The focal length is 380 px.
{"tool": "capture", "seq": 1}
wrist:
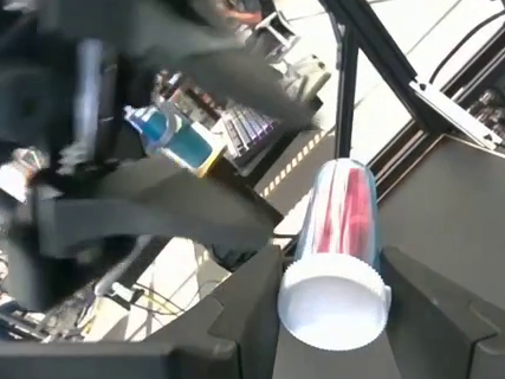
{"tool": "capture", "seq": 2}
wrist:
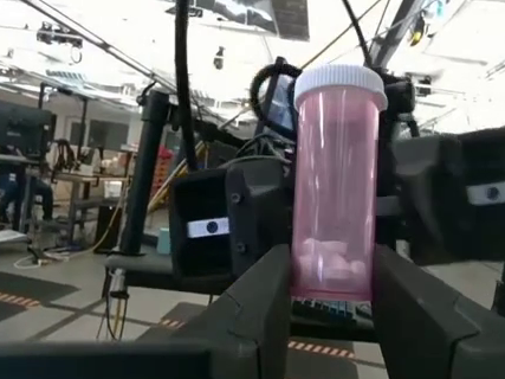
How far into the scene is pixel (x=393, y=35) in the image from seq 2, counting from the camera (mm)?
2558 millimeters from the camera.
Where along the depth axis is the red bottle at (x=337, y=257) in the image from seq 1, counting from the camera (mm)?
85 millimeters from the camera.
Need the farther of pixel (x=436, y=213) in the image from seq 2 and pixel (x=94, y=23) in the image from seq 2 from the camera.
Pixel (x=94, y=23) in the image from seq 2 is further away.
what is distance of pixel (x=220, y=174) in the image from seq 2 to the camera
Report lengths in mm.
Its depth is about 206 millimeters.
